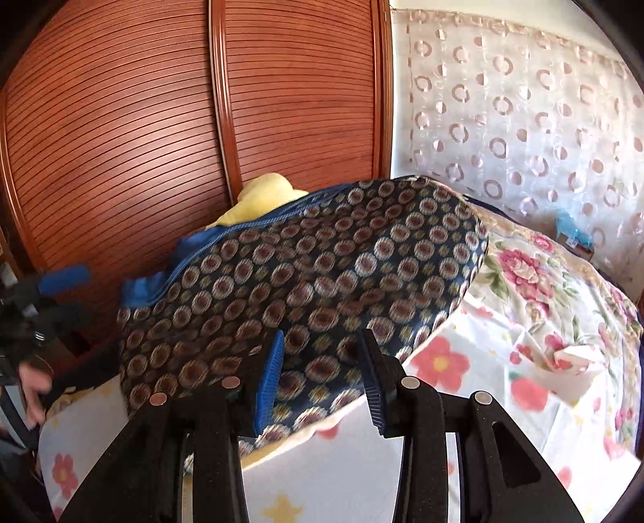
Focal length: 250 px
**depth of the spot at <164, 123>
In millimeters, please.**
488 millimeters.

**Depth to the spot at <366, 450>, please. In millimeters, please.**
183 millimeters.

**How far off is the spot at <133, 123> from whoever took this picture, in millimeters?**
426 millimeters.

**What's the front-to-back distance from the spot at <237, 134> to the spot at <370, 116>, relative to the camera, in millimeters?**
291 millimeters.

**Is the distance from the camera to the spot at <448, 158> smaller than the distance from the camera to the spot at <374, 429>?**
No.

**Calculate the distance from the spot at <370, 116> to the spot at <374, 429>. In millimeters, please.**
1114 millimeters.

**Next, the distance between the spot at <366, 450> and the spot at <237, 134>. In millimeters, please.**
780 millimeters.

